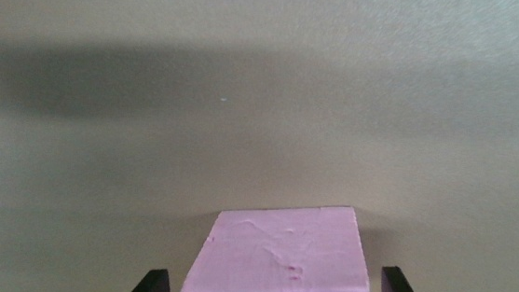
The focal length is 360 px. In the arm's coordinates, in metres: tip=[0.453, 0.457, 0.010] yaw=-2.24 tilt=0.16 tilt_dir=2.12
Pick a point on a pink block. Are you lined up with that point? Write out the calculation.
Pink block: pixel (275, 285)
Where the gripper would land: (279, 255)
Error right in the picture ≈ 0.005 m
Error up in the picture ≈ 0.027 m (measured parallel to the ground, though from here the point appears below the landing spot)
Picture right, in the arm's axes = (cos(yaw), sin(yaw)) = (cos(-2.24), sin(-2.24)) = (-0.620, -0.784)
Picture up, in the arm's axes = (-sin(yaw), cos(yaw)) = (0.784, -0.620)
Move = error right * picture right + error up * picture up = 0.005 * (-0.620, -0.784) + 0.027 * (0.784, -0.620) = (0.018, -0.021) m
New position = tip + move = (0.453, 0.457) + (0.018, -0.021) = (0.471, 0.436) m
Distance to move = sqrt(0.018^2 + (-0.021)^2) = 0.028 m
Lined up (within 0.02 m)? 0.028 >= 0.02, so no
